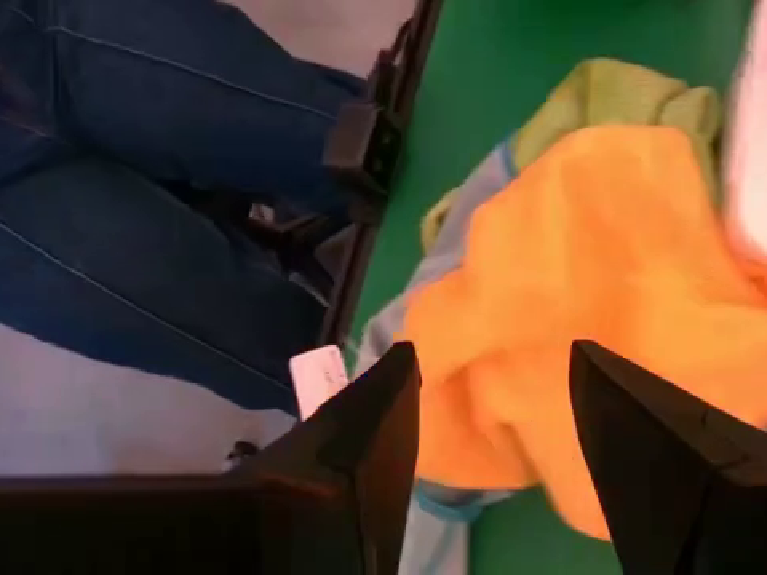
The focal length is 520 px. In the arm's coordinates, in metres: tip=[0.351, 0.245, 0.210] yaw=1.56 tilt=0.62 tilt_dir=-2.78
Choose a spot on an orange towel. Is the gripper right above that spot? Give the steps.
Orange towel: pixel (604, 288)
Spot straight below the gripper: (545, 392)
Error right in the picture ≈ 0.029 m
Error up in the picture ≈ 0.046 m
Picture right, in the arm's axes = (cos(yaw), sin(yaw)) = (cos(1.56), sin(1.56)) = (0.011, 1.000)
Picture up, in the arm's axes = (-sin(yaw), cos(yaw)) = (-1.000, 0.011)
Move = error right × picture right + error up × picture up = 0.029 × (0.011, 1.000) + 0.046 × (-1.000, 0.011) = (-0.046, 0.030) m
Target = tip + move = (0.351, 0.245) + (-0.046, 0.030) = (0.305, 0.275) m
Distance to move = √((-0.046)² + 0.030²) = 0.055 m
Lined up (within 0.02 m)? 0.055 ≥ 0.02, so no
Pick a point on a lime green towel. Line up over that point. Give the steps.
Lime green towel: pixel (635, 88)
Spot straight below the gripper: (545, 392)
Error right in the picture ≈ 0.055 m
Error up in the picture ≈ 0.173 m
Picture right, in the arm's axes = (cos(yaw), sin(yaw)) = (cos(1.56), sin(1.56)) = (0.011, 1.000)
Picture up, in the arm's axes = (-sin(yaw), cos(yaw)) = (-1.000, 0.011)
Move = error right × picture right + error up × picture up = 0.055 × (0.011, 1.000) + 0.173 × (-1.000, 0.011) = (-0.172, 0.057) m
Target = tip + move = (0.351, 0.245) + (-0.172, 0.057) = (0.179, 0.302) m
Distance to move = √((-0.172)² + 0.057²) = 0.181 m
Lined up before the move (within 0.02 m)? 0.181 ≥ 0.02, so no
